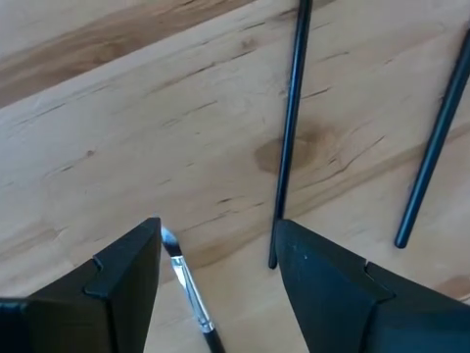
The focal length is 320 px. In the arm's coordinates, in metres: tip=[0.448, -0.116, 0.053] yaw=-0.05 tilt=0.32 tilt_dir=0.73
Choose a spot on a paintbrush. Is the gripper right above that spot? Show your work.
Paintbrush: at (169, 240)
Going straight down, the gripper lands at: (194, 213)
Offset right in the picture ≈ -0.011 m
Offset up in the picture ≈ -0.013 m
Picture right, in the arm's axes = (cos(yaw), sin(yaw)) = (cos(-0.05), sin(-0.05)) = (0.999, -0.050)
Picture up, in the arm's axes = (-sin(yaw), cos(yaw)) = (0.050, 0.999)
Move = offset right × picture right + offset up × picture up = -0.011 × (0.999, -0.050) + (-0.013) × (0.050, 0.999) = (-0.012, -0.012) m
Goal = tip + move = (0.448, -0.116) + (-0.012, -0.012) = (0.436, -0.128) m
Length of the move = √((-0.012)² + (-0.012)²) = 0.017 m
Lined up (within 0.02 m)? 0.017 < 0.02, so yes
